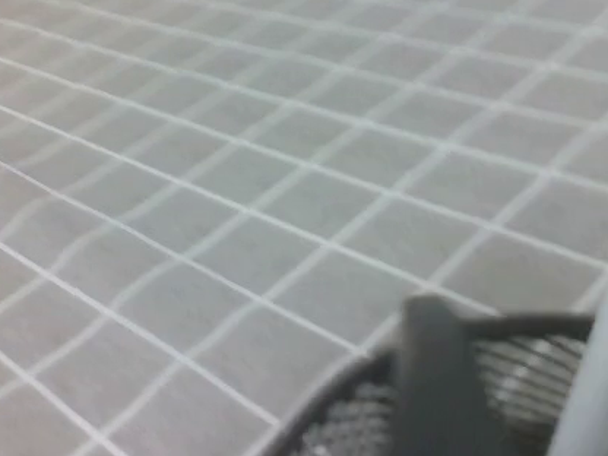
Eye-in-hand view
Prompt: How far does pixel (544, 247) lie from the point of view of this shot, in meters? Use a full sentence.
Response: The estimated depth of pixel (544, 247) from the camera is 0.315 m.

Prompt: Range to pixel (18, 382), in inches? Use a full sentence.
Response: Looking through the camera, pixel (18, 382) is about 12.4 in away.

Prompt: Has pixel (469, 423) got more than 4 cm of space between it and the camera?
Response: Yes.

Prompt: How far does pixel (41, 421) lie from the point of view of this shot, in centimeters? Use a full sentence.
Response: Seen from the camera, pixel (41, 421) lies at a depth of 29.6 cm.

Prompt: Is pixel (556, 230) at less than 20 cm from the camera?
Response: No.

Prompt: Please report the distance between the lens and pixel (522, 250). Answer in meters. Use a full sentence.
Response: The z-distance from the camera to pixel (522, 250) is 0.316 m.

